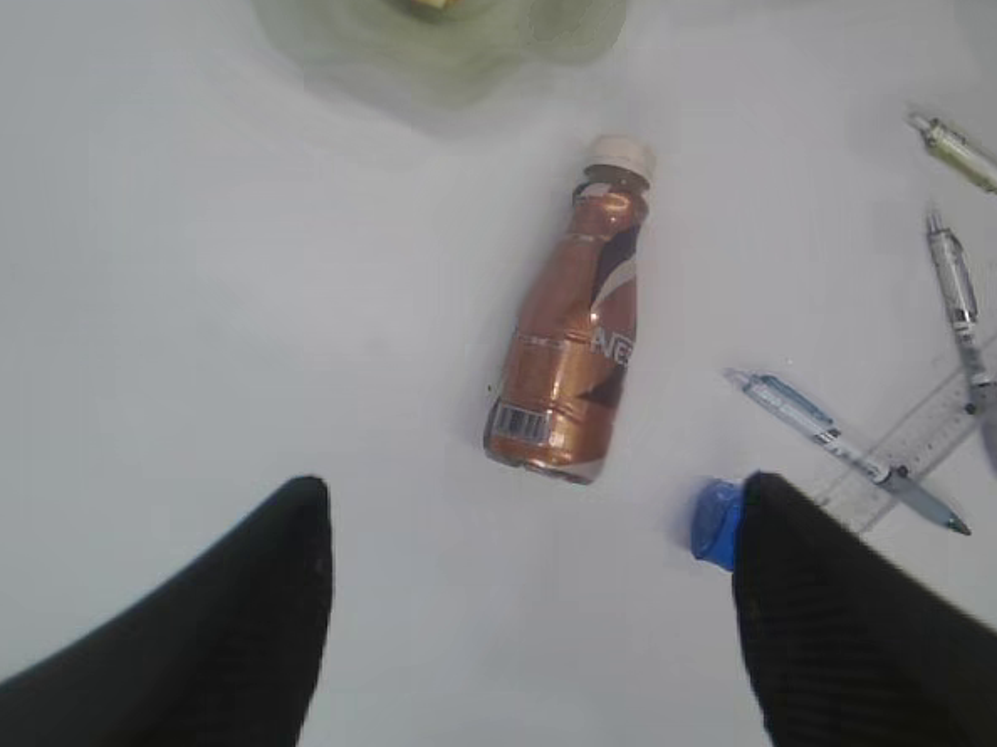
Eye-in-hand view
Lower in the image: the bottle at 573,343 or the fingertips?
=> The fingertips.
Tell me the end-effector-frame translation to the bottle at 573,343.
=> 0.8 inches right, then 2.7 inches down, then 9.2 inches forward.
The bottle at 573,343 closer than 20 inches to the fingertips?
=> Yes.
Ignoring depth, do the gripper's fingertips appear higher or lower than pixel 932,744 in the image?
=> Higher.
